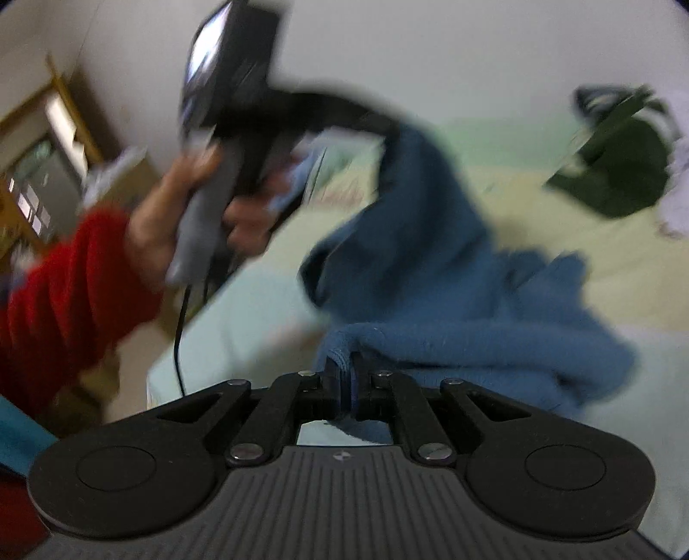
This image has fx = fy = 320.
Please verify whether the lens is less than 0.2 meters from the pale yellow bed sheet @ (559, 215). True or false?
False
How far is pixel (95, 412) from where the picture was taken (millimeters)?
About 1354 millimeters
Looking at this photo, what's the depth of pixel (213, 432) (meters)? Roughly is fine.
About 0.06 meters
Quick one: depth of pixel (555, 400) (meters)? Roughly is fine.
About 0.19 meters
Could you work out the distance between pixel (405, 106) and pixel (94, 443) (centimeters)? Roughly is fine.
About 83 centimeters
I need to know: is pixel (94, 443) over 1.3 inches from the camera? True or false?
True
